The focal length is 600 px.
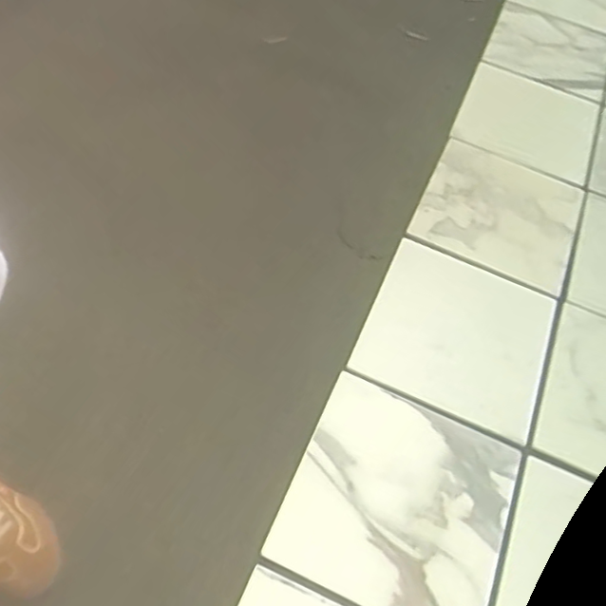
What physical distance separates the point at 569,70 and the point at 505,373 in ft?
3.125

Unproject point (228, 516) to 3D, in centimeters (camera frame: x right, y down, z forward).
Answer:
(-10.1, 28.8, 81.5)

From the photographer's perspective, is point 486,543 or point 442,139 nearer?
point 486,543

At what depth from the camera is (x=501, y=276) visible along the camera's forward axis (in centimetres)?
105.1

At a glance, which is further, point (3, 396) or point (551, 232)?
point (551, 232)

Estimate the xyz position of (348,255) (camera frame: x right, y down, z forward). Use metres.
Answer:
(0.078, -0.083, 1.045)

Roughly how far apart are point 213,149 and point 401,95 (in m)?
0.410

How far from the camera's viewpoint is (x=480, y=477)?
863 millimetres

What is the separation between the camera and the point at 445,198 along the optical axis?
43.96 inches

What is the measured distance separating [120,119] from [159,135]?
91 millimetres

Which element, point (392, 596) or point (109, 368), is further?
point (109, 368)

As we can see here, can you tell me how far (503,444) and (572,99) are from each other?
918 mm

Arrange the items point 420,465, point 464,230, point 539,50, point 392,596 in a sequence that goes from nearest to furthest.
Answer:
point 392,596, point 420,465, point 464,230, point 539,50

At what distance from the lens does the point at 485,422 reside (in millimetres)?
901

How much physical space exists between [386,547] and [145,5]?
3.796 feet

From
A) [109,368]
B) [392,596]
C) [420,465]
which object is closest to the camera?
[392,596]

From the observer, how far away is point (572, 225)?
3.673 ft

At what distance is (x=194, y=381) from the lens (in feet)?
3.139

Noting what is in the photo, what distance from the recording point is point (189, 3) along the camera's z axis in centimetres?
127.9

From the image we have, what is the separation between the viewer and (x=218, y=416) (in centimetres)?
92.0

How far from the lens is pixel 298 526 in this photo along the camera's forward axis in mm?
801

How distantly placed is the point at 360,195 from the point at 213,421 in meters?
0.571

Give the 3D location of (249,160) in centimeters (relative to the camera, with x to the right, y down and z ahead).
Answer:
(-11.4, -30.5, 128.7)
